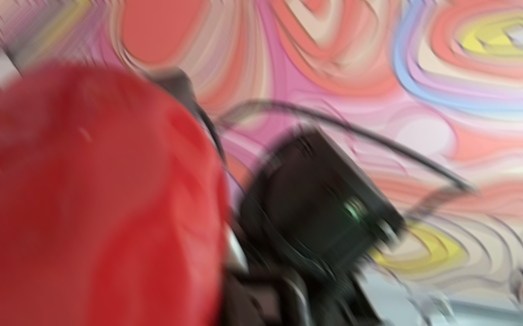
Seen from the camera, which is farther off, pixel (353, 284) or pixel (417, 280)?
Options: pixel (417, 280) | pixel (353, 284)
pixel (417, 280)
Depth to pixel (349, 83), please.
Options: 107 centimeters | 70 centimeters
70 centimeters
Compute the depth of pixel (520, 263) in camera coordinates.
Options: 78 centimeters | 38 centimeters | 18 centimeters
78 centimeters
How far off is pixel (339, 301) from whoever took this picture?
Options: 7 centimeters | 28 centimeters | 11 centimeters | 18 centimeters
28 centimeters
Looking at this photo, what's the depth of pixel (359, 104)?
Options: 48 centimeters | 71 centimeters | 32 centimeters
71 centimeters
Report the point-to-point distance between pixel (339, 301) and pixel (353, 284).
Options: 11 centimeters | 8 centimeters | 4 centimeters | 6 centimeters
4 centimeters
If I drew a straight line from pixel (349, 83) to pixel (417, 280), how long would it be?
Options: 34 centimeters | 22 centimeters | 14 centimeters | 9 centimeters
34 centimeters
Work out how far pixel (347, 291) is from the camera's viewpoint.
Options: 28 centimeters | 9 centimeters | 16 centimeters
28 centimeters
